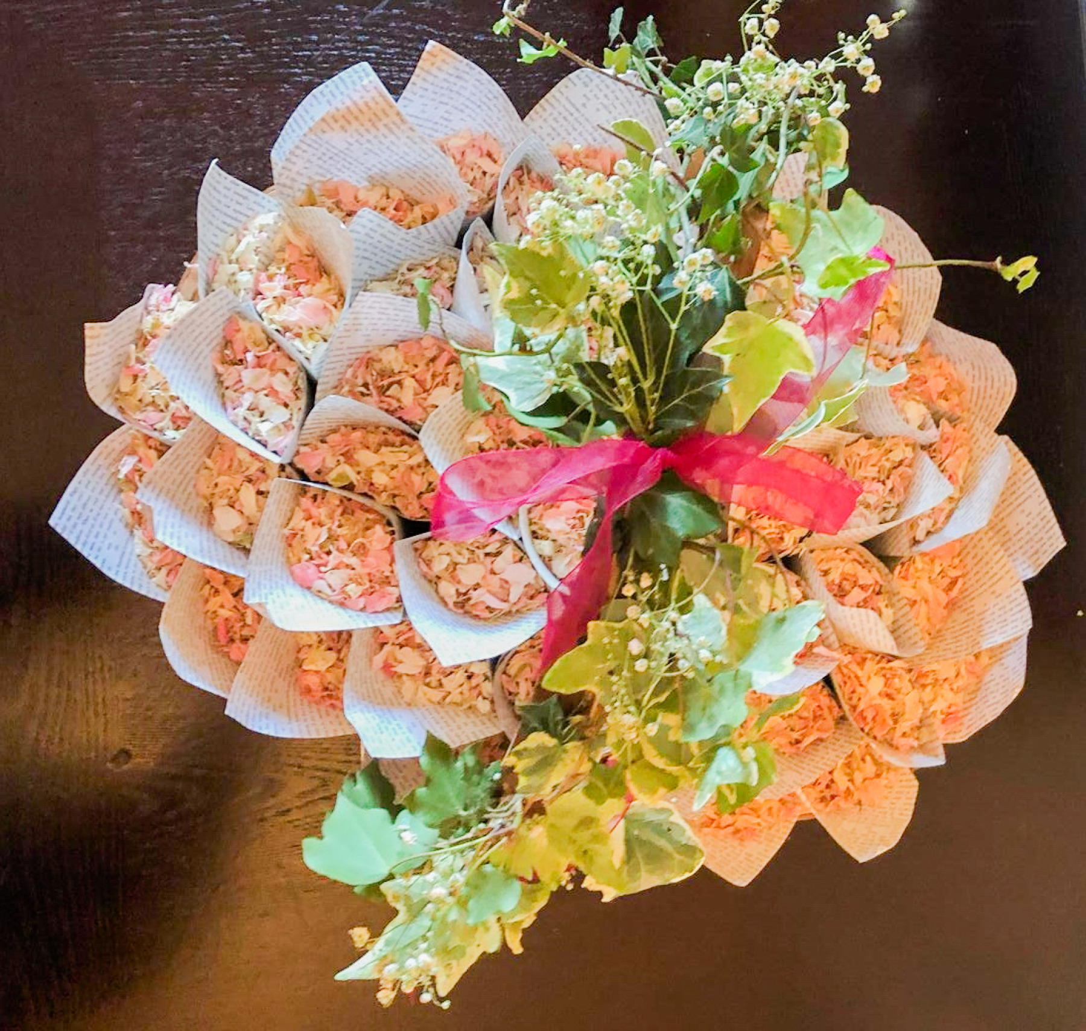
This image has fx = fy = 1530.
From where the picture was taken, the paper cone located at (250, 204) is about 27.9 in away.
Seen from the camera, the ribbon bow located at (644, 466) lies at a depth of 22.5 in.
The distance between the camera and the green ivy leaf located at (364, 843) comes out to 22.7 in.
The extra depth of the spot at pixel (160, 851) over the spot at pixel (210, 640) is 4.5 in.
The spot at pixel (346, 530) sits 26.9 in from the camera.
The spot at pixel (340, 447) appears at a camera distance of 26.9 in.
